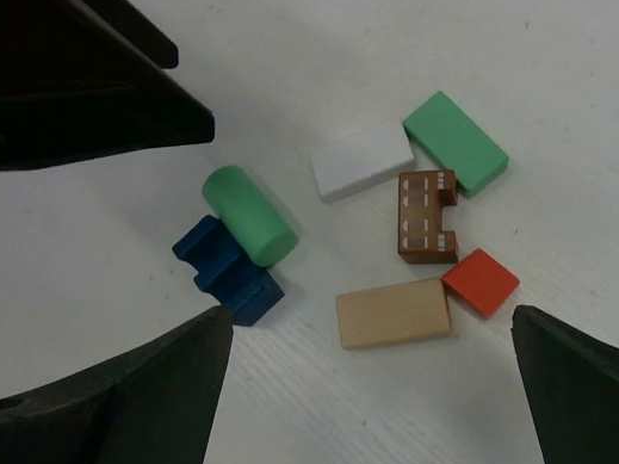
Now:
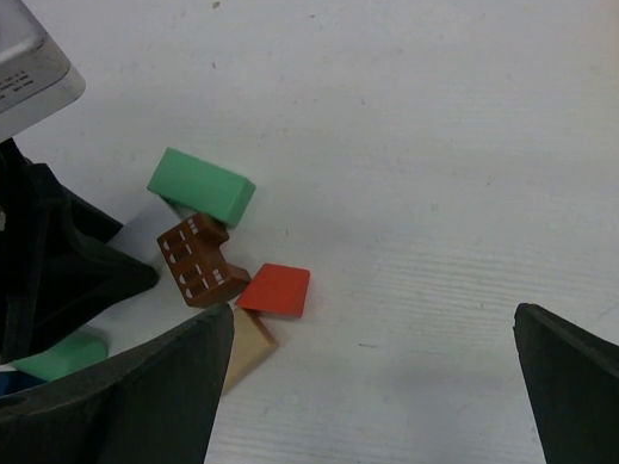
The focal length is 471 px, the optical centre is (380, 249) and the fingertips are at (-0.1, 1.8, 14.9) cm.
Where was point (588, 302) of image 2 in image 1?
out of view
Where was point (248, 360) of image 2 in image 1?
[423, 332]
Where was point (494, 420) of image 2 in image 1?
out of view
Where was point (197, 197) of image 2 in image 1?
[449, 152]
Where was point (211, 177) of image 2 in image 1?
[473, 139]
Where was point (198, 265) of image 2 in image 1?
[427, 221]
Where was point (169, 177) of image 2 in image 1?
[429, 119]
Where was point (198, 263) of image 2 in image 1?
[428, 218]
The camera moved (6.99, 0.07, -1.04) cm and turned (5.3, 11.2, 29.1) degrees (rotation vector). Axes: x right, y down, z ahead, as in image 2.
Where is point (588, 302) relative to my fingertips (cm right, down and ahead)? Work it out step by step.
Match in image 1: out of view, so can't triangulate
Depth by eye ≈ 24.1 cm
Right of the camera = (x - centre x) × depth / focal length = (588 - 380) × 24.1 / 471 = 10.6 cm
Down from the camera = (y - centre y) × depth / focal length = (302 - 249) × 24.1 / 471 = 2.7 cm
From the fingertips = (right, down, depth) - fingertips = (10.6, 2.7, 24.1) - (-0.1, 1.8, 14.9) = (10.7, 0.9, 9.2) cm
Between the fingers? no
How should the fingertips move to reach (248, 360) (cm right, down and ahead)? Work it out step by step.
Match in image 1: (423, 332)
Lens distortion: small
Corrected for the turn = (423, 332) rotated by (-5.3, -11.2, -29.1) degrees = (381, 366)
Parallax in x = 381 - 248 = 133 px
Pixels from centre = 381 - 380 = 1 px
Depth = (focal length × move right - pixels from centre × move ahead) / parallax = (471 × 6.99 - 1 × (-1.04)) / 133 = (3292.29 - (-1.04)) / 133 = 3293.33 / 133 = 24.8 cm
Right of the camera = (x - centre x) × depth / focal length = (248 - 380) × 24.8 / 471 = -7.0 cm
Down from the camera = (y - centre y) × depth / focal length = (360 - 249) × 24.8 / 471 = 5.8 cm
From the fingertips = (right, down, depth) - fingertips = (-7.0, 5.8, 24.8) - (-0.1, 1.8, 14.9) = (-6.9, 4.0, 9.9) cm
Between the fingers? no
